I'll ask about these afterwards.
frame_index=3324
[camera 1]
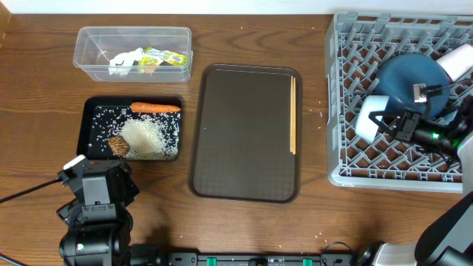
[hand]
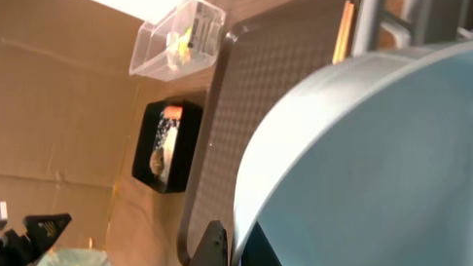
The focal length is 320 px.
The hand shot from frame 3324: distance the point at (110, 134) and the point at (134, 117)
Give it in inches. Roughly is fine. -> ~4 inches.
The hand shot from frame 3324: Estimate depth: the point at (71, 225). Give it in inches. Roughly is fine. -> ~41 inches.
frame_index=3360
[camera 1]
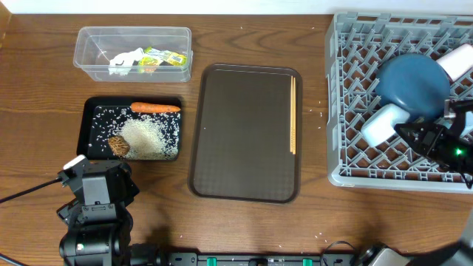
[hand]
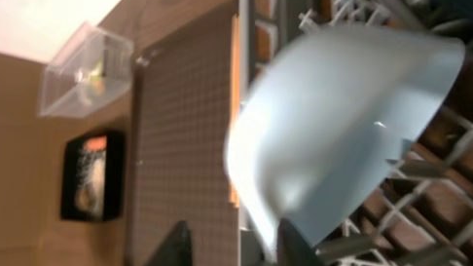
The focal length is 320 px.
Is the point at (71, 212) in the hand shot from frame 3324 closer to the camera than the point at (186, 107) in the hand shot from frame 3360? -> No.
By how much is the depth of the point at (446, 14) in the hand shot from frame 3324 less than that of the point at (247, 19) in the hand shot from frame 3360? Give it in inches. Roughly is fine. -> 2 inches.
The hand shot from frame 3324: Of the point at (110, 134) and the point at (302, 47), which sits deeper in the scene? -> The point at (110, 134).
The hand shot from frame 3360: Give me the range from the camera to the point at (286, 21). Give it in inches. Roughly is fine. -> ~11 inches.
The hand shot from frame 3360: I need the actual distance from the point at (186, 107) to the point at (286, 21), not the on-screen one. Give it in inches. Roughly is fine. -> ~9 inches.
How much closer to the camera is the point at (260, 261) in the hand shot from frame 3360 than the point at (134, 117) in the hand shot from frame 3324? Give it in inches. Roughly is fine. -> 34 inches.
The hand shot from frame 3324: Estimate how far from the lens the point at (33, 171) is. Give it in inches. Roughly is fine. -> ~38 inches.
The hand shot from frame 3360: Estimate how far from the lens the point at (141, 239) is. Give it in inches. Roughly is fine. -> ~21 inches.
